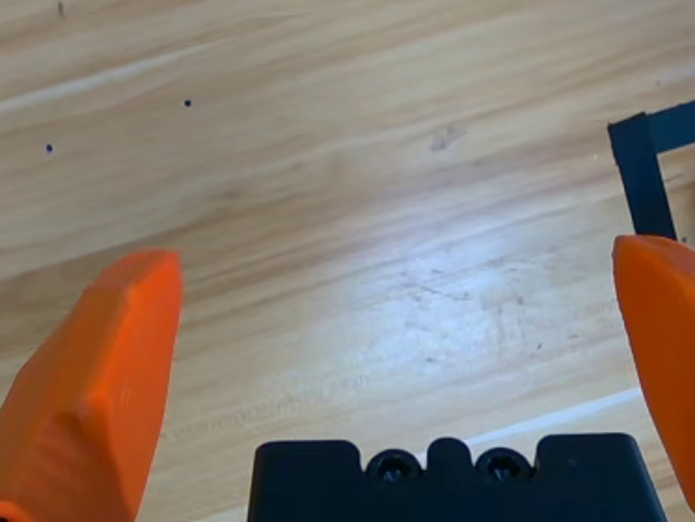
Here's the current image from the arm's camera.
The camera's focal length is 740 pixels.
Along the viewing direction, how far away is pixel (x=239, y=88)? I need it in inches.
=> Approximately 13.3 inches.
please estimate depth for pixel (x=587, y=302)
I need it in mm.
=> That's 360 millimetres.
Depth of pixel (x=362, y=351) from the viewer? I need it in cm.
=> Somewhere near 35.7 centimetres.
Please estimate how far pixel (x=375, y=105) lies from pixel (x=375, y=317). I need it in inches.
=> I get 4.0 inches.
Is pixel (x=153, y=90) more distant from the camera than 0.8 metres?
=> Nope.
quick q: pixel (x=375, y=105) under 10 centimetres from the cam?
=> Nope.
